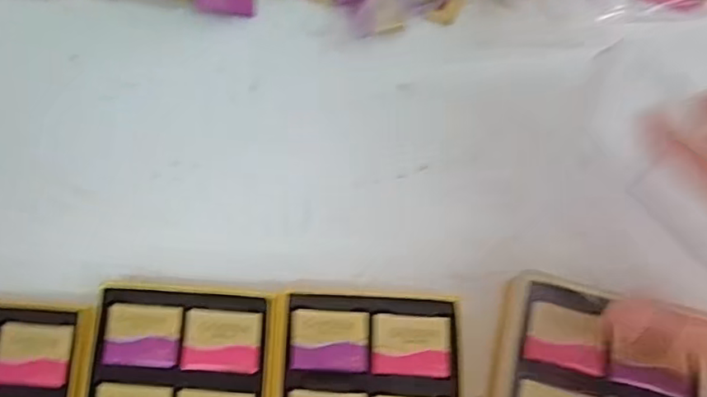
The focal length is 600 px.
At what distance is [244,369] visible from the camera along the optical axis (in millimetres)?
303

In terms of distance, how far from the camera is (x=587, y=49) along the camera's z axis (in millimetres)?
404

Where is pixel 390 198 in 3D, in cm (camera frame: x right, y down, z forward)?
(2.2, 0.1, 37.6)

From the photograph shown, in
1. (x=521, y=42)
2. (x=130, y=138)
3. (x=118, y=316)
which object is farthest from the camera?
(x=521, y=42)

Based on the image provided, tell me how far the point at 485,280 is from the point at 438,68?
14.3 centimetres

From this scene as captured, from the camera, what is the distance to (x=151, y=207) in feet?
1.184

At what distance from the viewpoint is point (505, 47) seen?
1.336 feet

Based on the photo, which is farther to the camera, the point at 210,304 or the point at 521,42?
the point at 521,42

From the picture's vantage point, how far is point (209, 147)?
379 millimetres

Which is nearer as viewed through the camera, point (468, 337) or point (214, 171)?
point (468, 337)

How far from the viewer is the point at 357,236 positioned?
0.365 m

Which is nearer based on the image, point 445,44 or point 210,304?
point 210,304

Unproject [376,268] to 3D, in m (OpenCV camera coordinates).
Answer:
(0.013, 0.042, 0.355)

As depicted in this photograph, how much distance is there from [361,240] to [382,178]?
0.044m

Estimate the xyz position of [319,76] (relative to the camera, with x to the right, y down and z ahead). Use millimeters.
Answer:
(-24, -80, 401)

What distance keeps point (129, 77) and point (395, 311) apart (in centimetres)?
22.4

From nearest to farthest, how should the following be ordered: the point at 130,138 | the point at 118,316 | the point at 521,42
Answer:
1. the point at 118,316
2. the point at 130,138
3. the point at 521,42

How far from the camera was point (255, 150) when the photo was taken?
38.5cm

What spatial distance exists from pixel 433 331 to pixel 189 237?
15.3cm

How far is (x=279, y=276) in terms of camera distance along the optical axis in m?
0.346

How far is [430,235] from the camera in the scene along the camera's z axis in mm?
365

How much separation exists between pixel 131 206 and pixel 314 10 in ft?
0.583

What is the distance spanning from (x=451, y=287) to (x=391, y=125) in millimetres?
113
